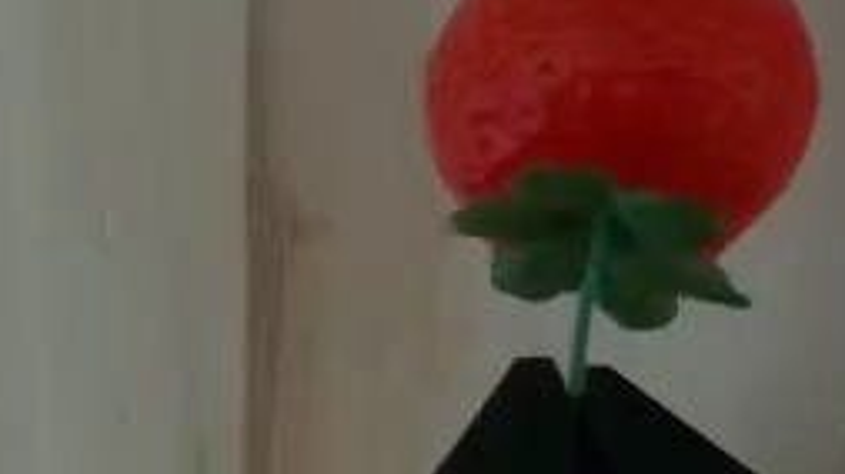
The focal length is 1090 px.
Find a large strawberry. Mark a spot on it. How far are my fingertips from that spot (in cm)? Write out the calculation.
Where the fingertips would meet: pixel (565, 423), depth ≈ 11.0 cm
Large strawberry: pixel (626, 88), depth ≈ 10.2 cm
Ahead = object depth - fingertip depth = 10.2 - 11.0 = -0.8 cm
Right of the fingertips ≈ 0.5 cm
Down from the fingertips ≈ -3.3 cm
Total distance = √(ahead² + right² + down²) = √((-0.8)² + 0.5² + (-3.3)²) = 3.4 cm
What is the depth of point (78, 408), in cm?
22.8
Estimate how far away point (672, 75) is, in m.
0.10
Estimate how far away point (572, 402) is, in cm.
9.5
